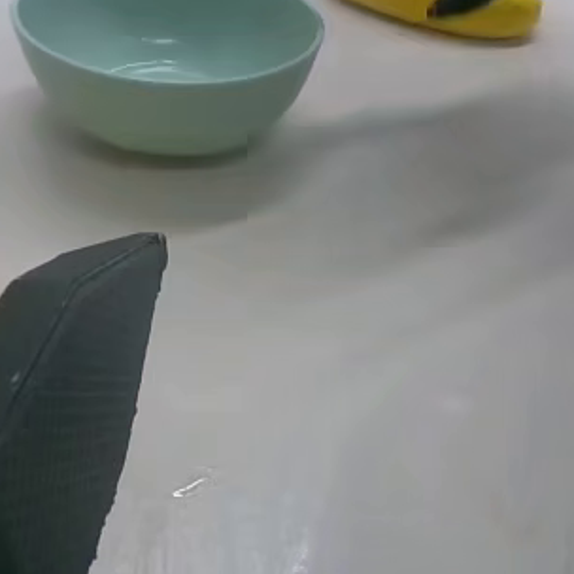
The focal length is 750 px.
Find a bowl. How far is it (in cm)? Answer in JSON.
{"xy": [176, 57], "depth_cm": 36.9}
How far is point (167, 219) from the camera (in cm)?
28.1
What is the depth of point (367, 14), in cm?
47.9
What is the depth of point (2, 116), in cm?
31.6
